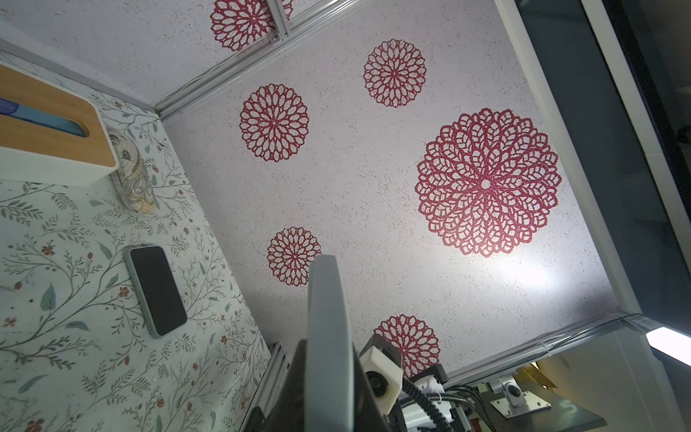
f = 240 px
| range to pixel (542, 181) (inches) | 26.1 |
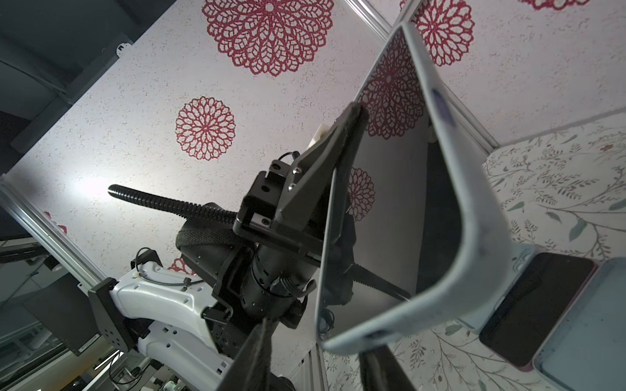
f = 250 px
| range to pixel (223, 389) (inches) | 2.5 |
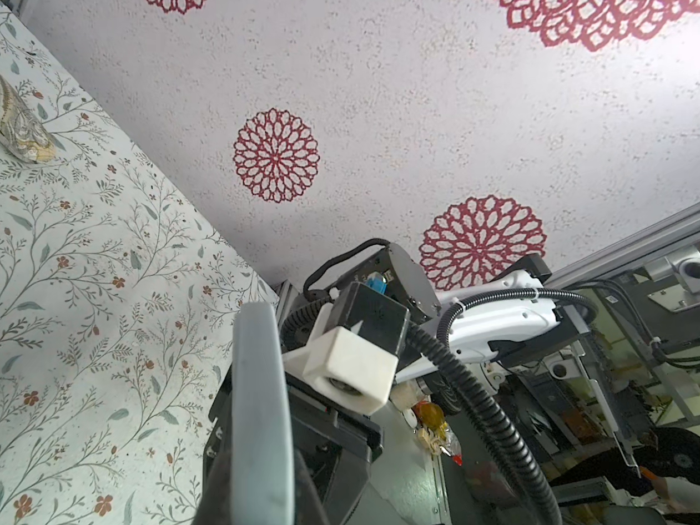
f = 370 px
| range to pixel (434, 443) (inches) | 38.4 |
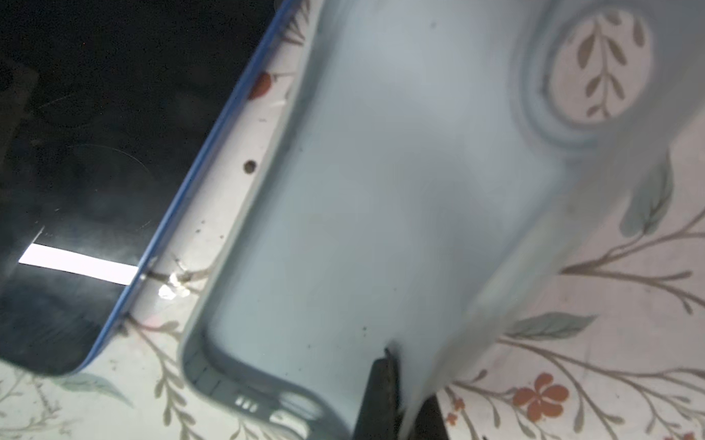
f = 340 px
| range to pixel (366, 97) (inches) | 3.5 |
